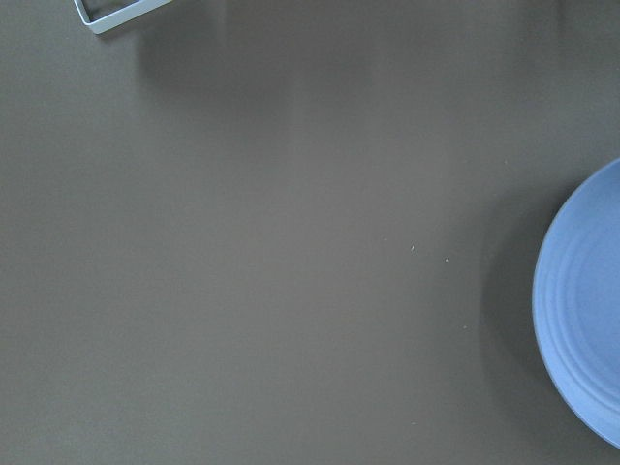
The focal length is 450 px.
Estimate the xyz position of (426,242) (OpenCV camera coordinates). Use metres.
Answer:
(0.087, 0.006, 0.339)

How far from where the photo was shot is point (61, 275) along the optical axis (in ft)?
1.124

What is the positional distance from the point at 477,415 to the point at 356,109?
24.6 centimetres

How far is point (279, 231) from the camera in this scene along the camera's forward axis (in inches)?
13.42

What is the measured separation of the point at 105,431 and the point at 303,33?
33.7 centimetres

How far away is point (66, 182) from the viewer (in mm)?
345

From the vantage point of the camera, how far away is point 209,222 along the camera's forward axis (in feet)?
1.122

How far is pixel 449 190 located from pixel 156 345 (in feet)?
0.821

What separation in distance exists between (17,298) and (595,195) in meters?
0.437

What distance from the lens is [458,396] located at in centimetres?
33.5

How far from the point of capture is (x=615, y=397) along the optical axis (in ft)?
1.084

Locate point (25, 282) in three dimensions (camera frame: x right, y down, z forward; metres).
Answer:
(-0.217, 0.036, 0.343)

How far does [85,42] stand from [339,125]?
20.7 centimetres

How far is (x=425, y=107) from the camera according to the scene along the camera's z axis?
1.122ft

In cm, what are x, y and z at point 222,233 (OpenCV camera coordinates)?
(-6.7, -0.1, 34.2)

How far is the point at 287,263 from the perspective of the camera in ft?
1.115

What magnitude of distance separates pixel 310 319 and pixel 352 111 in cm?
16.0

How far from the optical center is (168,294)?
34.1 cm
